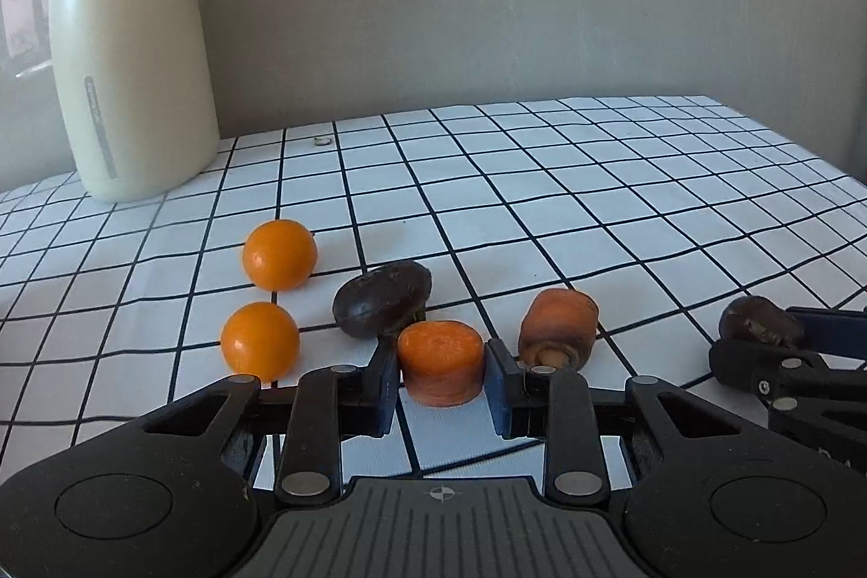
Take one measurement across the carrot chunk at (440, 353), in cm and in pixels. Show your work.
Real span ≈ 2.8 cm
Edges: (439, 321), (442, 407)
Apparent span = √((442 - 439)² + (407 - 321)²) = 86 px
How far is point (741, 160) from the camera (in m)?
0.364
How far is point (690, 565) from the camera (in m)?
0.040
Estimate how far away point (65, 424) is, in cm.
14.2
